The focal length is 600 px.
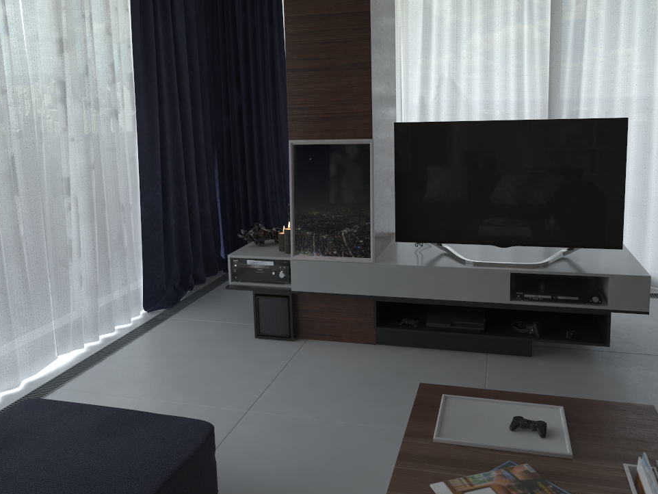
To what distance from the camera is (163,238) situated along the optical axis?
4.36 metres

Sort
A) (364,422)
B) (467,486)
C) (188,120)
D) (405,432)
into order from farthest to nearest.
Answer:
(188,120)
(364,422)
(405,432)
(467,486)

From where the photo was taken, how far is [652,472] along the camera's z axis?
64.5 inches

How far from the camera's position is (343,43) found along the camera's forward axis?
326 cm

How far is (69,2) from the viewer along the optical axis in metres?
3.37

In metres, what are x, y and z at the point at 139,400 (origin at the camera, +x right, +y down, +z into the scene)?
(-0.92, 0.74, 3.01)

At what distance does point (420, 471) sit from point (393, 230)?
2412 mm

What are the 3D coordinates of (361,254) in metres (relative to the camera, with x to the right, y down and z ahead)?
(0.19, 0.04, 3.46)

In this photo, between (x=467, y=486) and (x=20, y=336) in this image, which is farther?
(x=20, y=336)

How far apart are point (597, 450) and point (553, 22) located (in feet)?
11.1

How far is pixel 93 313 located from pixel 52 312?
0.34 metres

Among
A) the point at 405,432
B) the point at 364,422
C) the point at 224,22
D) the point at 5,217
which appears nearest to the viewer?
the point at 405,432

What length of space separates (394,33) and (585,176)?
5.08ft

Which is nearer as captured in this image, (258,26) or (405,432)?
(405,432)

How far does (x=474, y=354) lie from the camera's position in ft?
11.2

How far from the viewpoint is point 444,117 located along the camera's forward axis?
15.4ft

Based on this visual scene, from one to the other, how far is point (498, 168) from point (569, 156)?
37 cm

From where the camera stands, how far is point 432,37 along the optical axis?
4.57 m

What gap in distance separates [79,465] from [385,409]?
140 centimetres

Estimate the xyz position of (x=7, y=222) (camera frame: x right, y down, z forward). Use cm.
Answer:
(-162, -12, 304)

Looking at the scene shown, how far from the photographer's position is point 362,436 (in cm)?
263

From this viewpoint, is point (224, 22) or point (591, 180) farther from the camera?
point (224, 22)

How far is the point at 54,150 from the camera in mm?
3316
